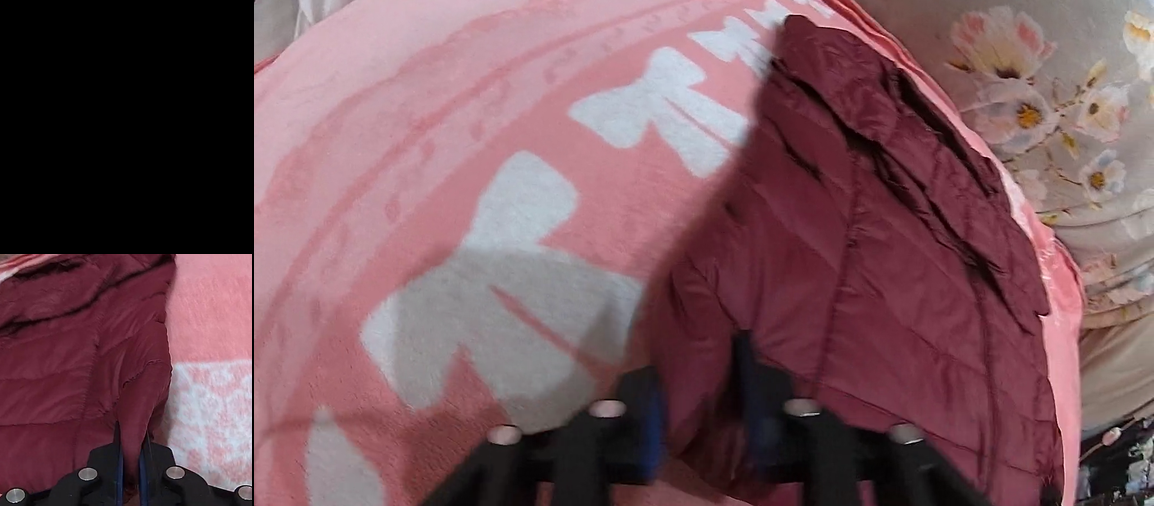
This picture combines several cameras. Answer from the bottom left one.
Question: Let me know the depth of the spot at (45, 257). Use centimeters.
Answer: 60.9 centimeters

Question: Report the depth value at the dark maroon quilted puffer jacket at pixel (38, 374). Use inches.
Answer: 9.3 inches

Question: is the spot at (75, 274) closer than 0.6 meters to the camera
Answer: yes

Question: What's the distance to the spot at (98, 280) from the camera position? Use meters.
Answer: 0.325 meters

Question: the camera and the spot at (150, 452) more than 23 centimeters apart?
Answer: no

